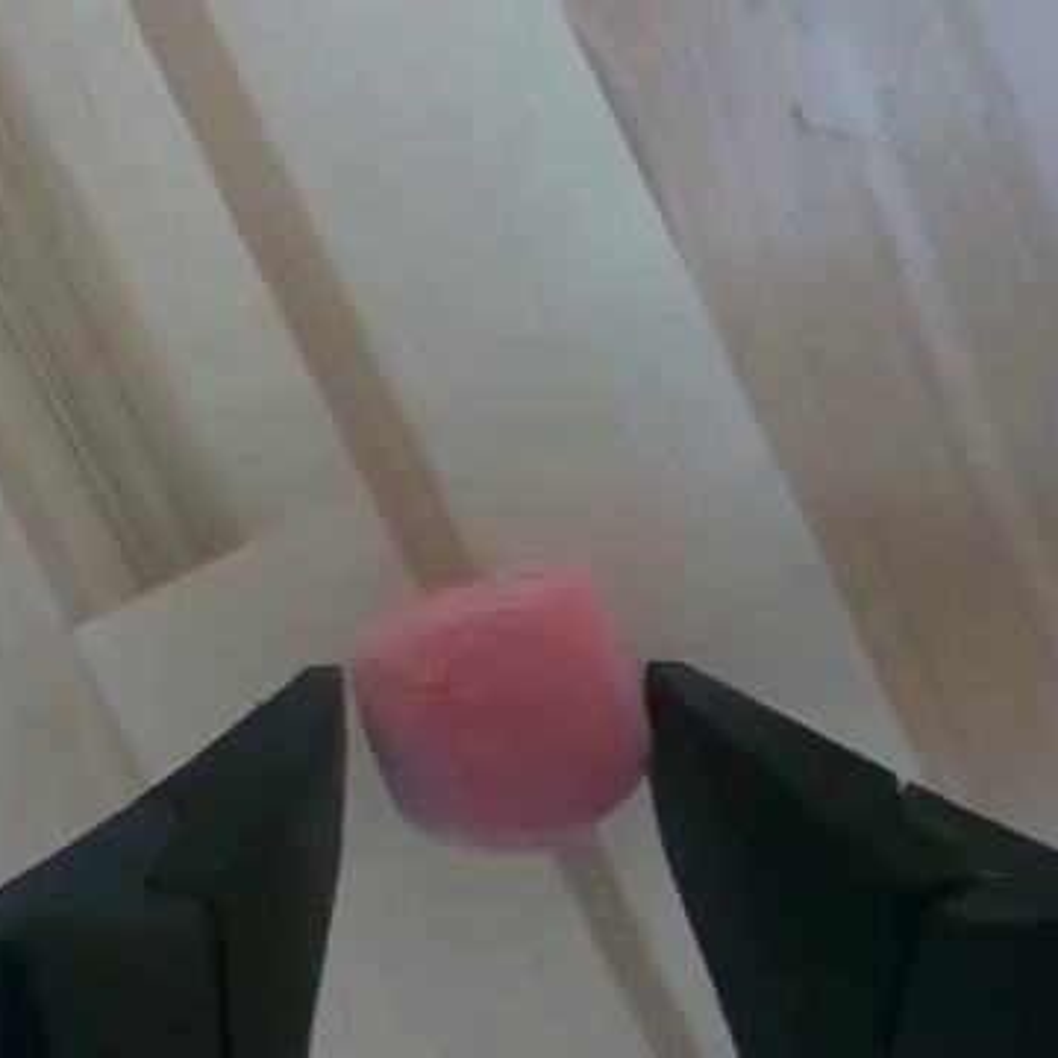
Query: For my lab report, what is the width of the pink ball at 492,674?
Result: 2.9 cm
